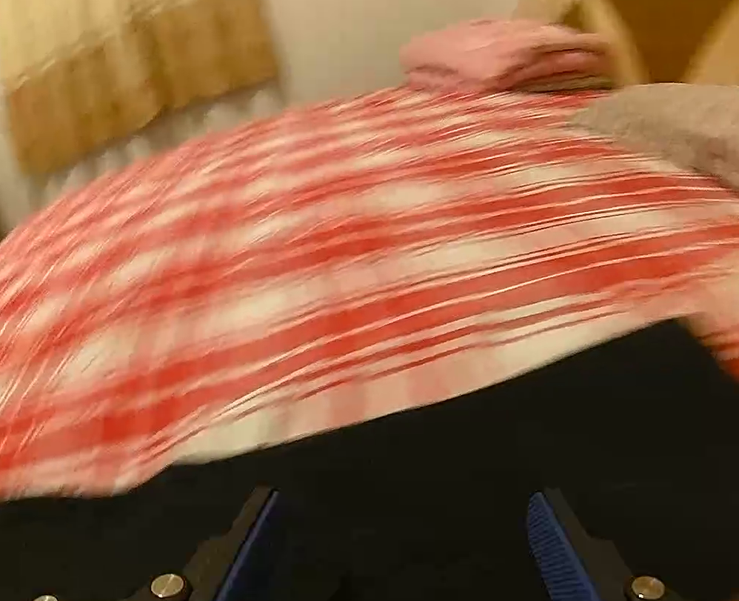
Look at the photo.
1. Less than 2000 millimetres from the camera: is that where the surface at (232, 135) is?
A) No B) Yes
B
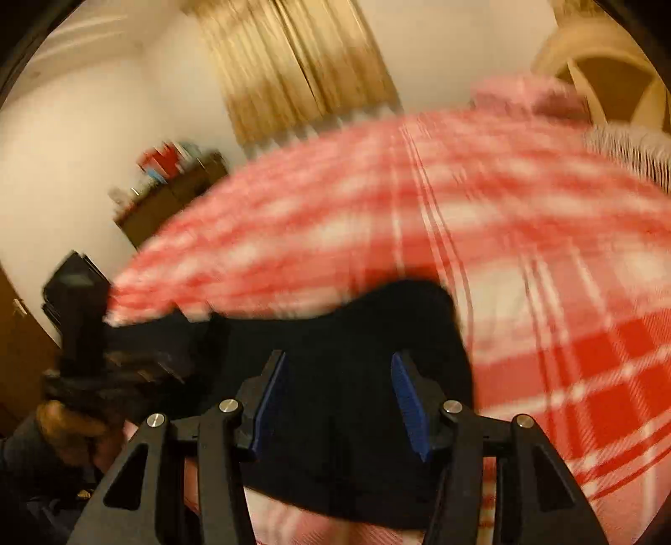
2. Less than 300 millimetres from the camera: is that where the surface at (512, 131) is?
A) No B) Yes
A
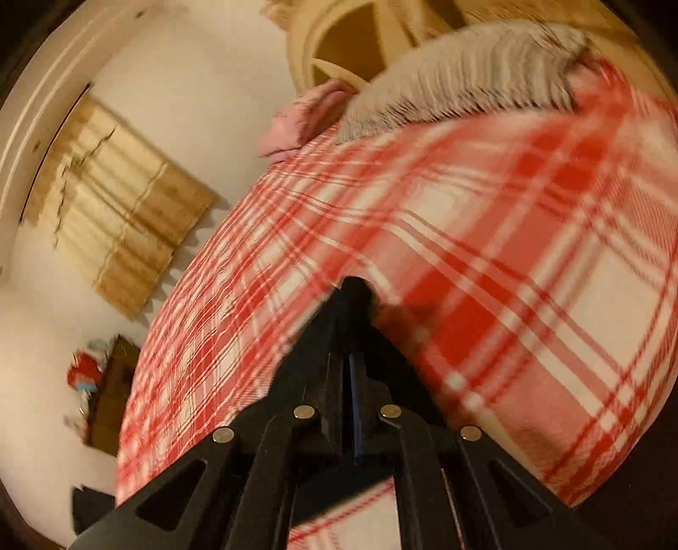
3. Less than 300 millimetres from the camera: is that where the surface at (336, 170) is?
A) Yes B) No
B
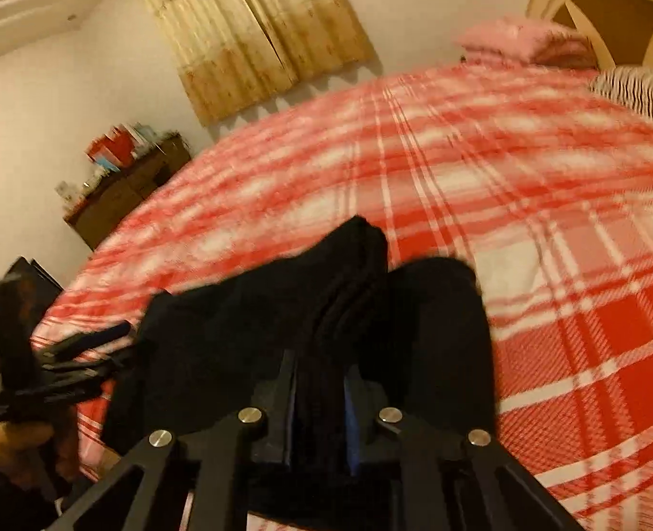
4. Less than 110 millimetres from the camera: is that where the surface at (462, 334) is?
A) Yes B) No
B
